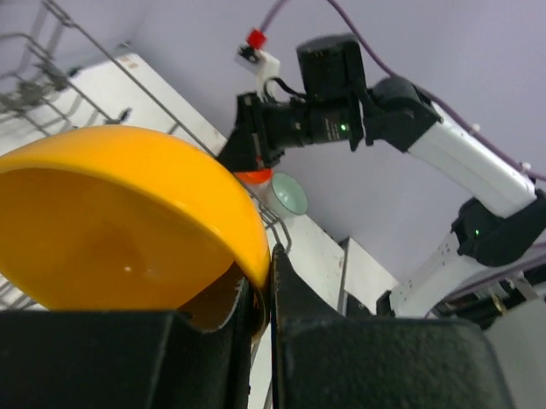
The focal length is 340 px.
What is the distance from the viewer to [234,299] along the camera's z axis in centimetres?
8.5

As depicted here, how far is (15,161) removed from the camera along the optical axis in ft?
0.306

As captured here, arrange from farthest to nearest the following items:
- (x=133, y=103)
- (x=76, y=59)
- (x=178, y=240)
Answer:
(x=133, y=103)
(x=76, y=59)
(x=178, y=240)

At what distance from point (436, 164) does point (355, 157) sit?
0.398 m

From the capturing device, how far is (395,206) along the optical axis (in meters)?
0.855

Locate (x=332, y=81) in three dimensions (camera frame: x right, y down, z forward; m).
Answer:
(0.067, -0.137, 0.381)

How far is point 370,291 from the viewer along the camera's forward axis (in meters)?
0.887

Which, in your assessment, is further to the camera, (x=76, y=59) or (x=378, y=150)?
(x=378, y=150)

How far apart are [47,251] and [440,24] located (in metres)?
0.718

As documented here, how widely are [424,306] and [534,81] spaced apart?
18.75 inches

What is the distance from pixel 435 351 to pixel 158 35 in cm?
86.7

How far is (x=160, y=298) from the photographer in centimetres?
16.5

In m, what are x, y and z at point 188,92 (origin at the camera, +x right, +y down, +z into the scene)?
(-0.199, -0.266, 0.816)

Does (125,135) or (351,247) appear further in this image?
(351,247)

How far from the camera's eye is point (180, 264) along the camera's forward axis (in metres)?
0.167

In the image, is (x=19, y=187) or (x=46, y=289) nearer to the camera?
(x=19, y=187)

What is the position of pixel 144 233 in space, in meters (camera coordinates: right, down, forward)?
(-0.062, 0.014, 0.166)

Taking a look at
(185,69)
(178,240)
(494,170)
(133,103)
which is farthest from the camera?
(185,69)

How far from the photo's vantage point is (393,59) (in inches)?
26.49

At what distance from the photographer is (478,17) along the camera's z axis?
605mm

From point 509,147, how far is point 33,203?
83.4 centimetres

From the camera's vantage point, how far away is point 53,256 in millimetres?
149

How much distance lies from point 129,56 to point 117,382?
83.8cm
